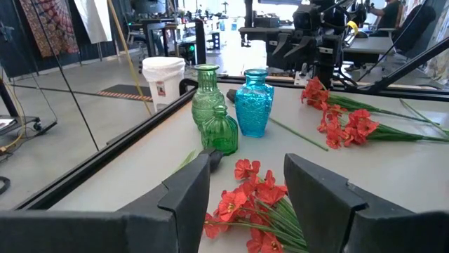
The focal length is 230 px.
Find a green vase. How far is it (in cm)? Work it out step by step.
Location: (220, 128)
Edge pixels: (203, 130), (237, 130)
Size in pixels = 237 − 203 = 34 px
Physical size ≈ 6.1 cm
Depth = focal length × physical size / size in pixels = 230 × 6.1 / 34 = 41.3 cm
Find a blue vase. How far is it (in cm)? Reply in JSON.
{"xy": [255, 94], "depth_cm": 42.0}
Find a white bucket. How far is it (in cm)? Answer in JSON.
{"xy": [163, 69], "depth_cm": 206.2}
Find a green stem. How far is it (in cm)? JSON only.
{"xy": [275, 121], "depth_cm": 52.0}
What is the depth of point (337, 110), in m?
0.544
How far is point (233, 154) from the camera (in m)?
0.408
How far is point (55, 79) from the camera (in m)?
3.996
